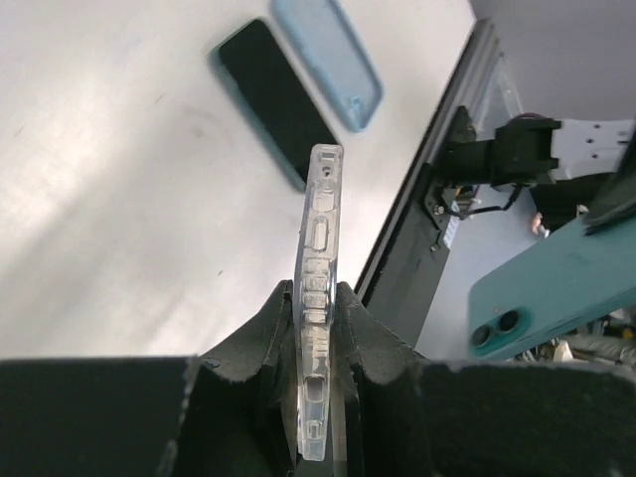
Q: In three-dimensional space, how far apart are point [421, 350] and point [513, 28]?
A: 58.2 cm or so.
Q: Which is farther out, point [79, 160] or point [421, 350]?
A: Point [421, 350] is the farther one.
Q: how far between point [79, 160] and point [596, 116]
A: About 86.7 cm, straight-line.
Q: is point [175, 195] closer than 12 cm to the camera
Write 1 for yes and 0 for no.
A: 0
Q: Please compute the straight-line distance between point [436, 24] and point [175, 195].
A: About 46.3 cm apart.
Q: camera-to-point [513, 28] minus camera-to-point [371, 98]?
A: That's about 24.4 cm.
